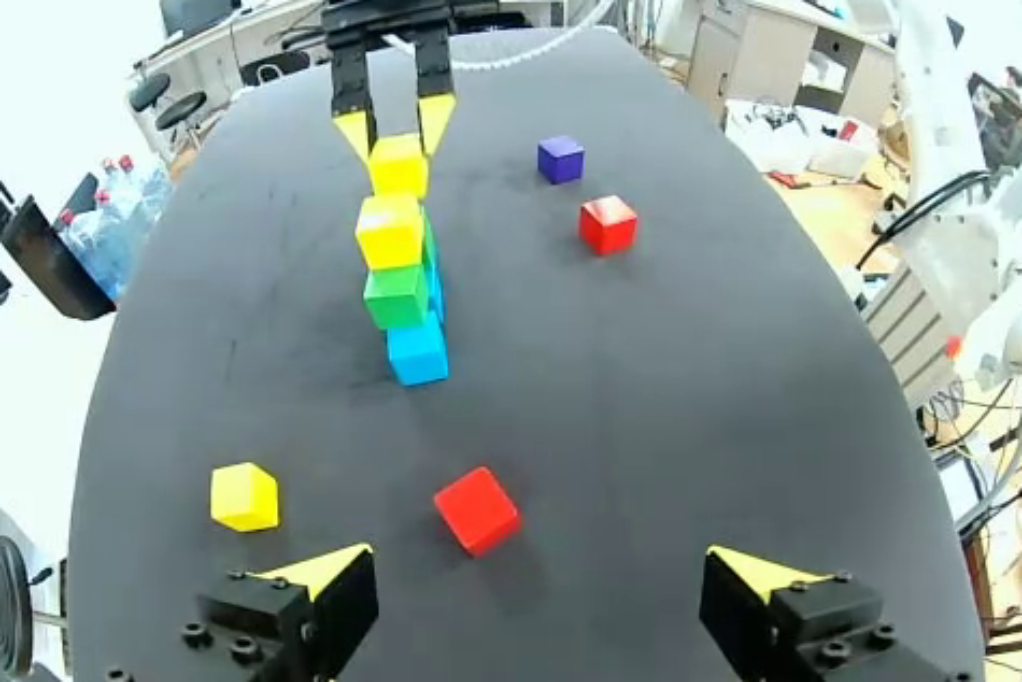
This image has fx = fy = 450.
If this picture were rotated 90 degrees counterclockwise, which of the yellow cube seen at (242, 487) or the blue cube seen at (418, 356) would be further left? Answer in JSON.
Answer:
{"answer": "the blue cube"}
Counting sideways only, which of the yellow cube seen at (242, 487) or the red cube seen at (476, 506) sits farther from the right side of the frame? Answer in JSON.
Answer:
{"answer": "the yellow cube"}
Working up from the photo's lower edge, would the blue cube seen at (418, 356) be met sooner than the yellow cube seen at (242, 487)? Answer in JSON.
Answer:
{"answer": "no"}
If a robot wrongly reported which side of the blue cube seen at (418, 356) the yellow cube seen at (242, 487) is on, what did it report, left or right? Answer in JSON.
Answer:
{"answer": "right"}
